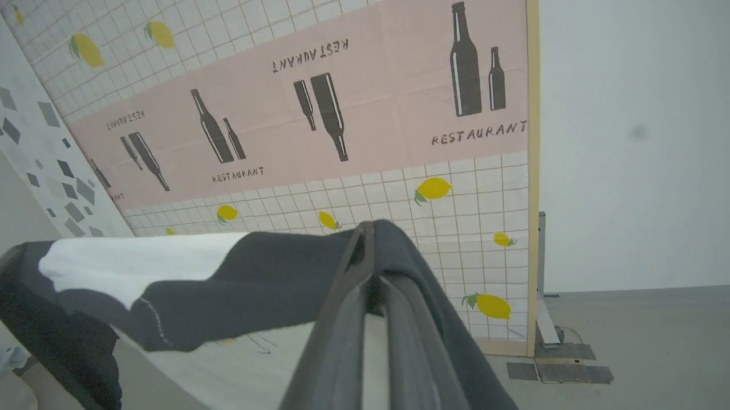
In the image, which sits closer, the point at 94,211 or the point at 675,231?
the point at 675,231

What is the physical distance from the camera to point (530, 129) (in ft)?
1.683

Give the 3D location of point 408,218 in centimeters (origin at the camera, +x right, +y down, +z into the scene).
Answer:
(10.6, 3.5, 66.9)

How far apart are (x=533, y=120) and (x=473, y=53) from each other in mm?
162

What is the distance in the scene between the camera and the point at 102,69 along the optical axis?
2.307 feet

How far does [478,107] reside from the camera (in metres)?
0.523

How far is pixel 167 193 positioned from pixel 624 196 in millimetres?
1270

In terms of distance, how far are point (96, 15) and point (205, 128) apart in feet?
1.202

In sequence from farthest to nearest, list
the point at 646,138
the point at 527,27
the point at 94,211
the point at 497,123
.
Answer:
the point at 94,211, the point at 646,138, the point at 497,123, the point at 527,27

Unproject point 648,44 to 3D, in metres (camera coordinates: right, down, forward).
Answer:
(0.581, -0.326, 0.537)

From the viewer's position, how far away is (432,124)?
55.8 cm

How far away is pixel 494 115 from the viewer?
520mm

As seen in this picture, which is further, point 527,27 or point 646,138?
point 646,138

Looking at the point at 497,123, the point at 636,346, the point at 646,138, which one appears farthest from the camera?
the point at 636,346

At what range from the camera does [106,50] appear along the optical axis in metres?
0.673

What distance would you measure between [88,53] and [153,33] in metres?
0.249

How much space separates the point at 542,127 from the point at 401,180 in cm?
36.5

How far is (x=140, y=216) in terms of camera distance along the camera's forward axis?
0.950 metres

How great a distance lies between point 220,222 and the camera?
853 mm

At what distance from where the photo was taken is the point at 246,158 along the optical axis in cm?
71.6

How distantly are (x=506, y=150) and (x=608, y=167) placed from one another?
341 mm

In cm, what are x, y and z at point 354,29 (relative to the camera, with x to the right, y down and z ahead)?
(-1.7, -32.6, 51.9)

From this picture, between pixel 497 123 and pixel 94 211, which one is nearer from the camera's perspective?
pixel 497 123
